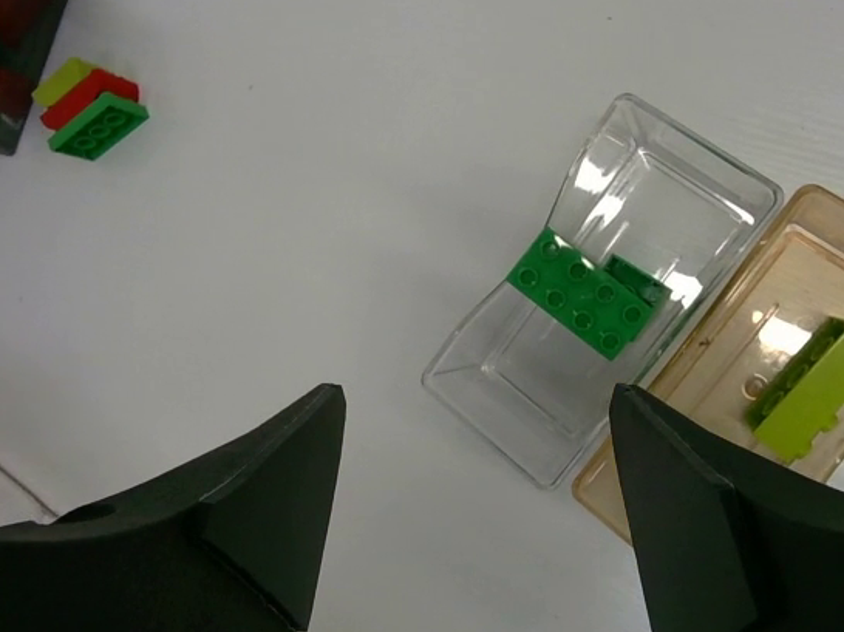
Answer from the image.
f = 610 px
If y coordinates were measured upward from the bottom edge of the photo, which of the yellow-green brick at column 54, row 87 or the larger green brick at column 821, row 380 would have the smaller y?
the larger green brick
If this picture were rotated 180 degrees, would the larger green brick at column 821, row 380 end up to the right or left of the yellow-green brick at column 54, row 87?
left
Treating the picture as a map oriented with north at the top, which is further south: the larger green brick at column 821, row 380 or the yellow-green brick at column 54, row 87?
the larger green brick
Suppose the yellow-green brick at column 54, row 87 leans over sideways onto the larger green brick at column 821, row 380. Which side of the yellow-green brick at column 54, row 87 should be propped, left or right, camera's view?
right
Which would a tape measure from the camera show a bigger reading for, the yellow-green brick at column 54, row 87 or the larger green brick at column 821, row 380?
the yellow-green brick
